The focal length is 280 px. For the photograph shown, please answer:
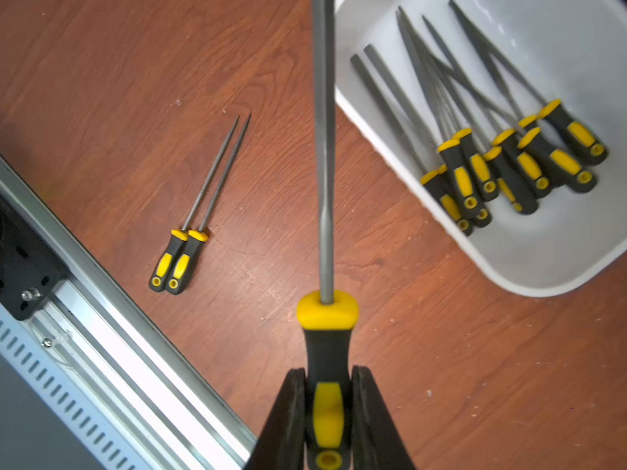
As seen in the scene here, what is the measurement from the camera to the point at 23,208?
0.976 ft

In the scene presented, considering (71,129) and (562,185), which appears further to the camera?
(71,129)

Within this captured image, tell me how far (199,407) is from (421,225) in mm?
282

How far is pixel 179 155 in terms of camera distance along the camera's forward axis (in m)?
0.271

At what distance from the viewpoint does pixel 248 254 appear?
0.896 feet

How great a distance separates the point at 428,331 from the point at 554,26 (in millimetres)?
251

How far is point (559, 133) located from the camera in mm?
219

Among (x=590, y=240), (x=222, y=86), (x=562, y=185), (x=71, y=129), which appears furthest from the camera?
(x=71, y=129)

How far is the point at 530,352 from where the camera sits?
0.823 ft

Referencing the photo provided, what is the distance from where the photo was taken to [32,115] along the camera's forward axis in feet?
0.934

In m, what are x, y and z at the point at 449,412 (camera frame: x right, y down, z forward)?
(0.135, 0.163, 0.266)

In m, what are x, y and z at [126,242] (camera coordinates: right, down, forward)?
(-0.183, 0.007, 0.288)

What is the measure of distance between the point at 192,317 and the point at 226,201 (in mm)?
114

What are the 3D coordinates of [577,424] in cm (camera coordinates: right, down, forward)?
(25.7, 17.2, 25.3)

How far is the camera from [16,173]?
29.5 centimetres

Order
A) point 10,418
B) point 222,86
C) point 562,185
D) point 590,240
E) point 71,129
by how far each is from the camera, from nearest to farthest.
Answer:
point 590,240 → point 562,185 → point 222,86 → point 71,129 → point 10,418

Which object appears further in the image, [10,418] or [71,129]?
[10,418]

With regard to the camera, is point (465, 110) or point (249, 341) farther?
point (249, 341)

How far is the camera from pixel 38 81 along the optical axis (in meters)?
0.280

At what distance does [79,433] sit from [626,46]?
569 mm

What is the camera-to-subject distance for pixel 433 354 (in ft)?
0.859

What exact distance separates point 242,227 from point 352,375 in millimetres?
204

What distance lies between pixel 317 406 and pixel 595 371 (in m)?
0.325
